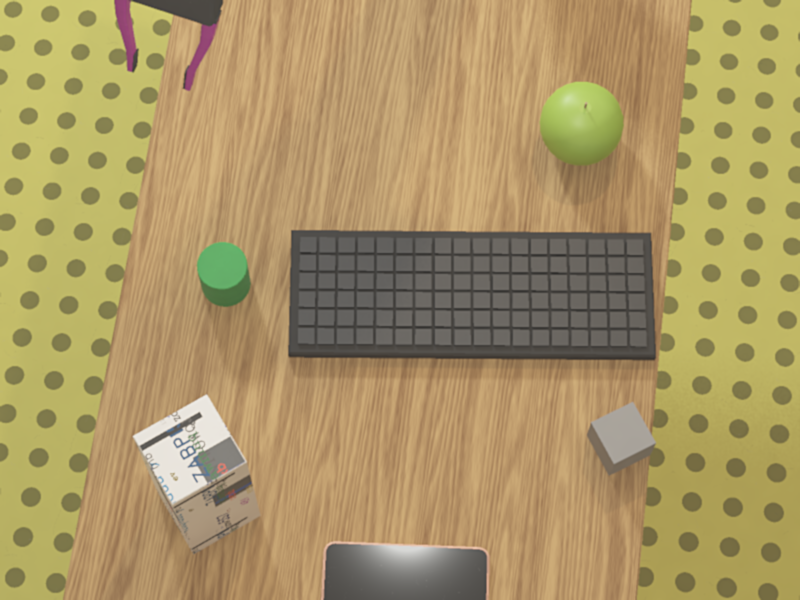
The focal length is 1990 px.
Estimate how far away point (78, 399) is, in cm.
290.7
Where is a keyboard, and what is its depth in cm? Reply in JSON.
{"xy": [471, 295], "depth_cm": 195.7}
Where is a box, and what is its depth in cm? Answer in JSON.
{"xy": [199, 473], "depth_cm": 170.4}
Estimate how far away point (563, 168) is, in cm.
201.7
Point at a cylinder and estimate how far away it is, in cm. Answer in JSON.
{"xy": [223, 274], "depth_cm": 192.1}
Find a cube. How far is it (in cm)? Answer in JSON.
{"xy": [620, 438], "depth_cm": 187.7}
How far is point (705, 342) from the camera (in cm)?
294.3
